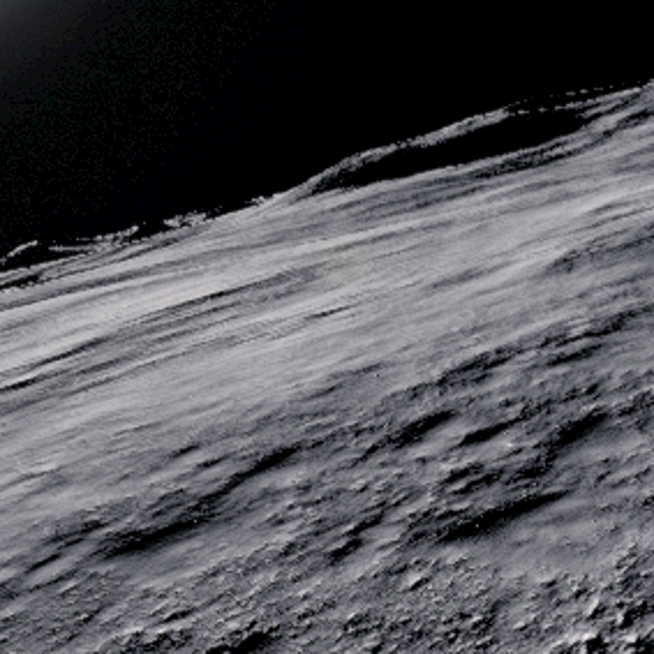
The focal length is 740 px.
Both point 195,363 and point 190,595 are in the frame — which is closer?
point 190,595

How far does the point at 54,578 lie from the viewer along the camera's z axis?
862cm

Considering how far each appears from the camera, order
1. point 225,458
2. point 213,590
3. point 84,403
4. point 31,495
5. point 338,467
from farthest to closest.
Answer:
1. point 84,403
2. point 31,495
3. point 225,458
4. point 338,467
5. point 213,590

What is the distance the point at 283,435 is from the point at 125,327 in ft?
68.7

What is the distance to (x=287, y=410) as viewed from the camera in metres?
11.8

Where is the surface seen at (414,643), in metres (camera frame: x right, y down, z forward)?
(0.64, 2.31, 5.18)

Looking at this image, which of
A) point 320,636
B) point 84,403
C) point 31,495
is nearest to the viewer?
point 320,636

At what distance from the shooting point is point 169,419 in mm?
13592

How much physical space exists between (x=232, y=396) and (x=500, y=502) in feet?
25.7

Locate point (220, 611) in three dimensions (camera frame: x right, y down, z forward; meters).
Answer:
(-0.90, 2.52, 6.63)

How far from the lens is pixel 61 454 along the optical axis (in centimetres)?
1373

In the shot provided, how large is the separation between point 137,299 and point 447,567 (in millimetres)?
36364

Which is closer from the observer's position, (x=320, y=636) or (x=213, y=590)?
(x=320, y=636)

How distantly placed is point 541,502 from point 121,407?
11144 millimetres

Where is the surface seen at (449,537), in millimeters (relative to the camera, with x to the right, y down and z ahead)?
(1098, 1892, 6406)

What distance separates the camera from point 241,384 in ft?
47.6

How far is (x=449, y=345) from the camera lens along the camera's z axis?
1249 centimetres

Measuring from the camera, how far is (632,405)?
7.64 metres

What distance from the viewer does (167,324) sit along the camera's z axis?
89.8 ft

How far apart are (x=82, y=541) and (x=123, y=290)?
44.0m

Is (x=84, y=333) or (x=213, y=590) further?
(x=84, y=333)

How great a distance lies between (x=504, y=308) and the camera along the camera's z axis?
14.0 meters

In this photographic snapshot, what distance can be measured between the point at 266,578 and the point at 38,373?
66.0 ft
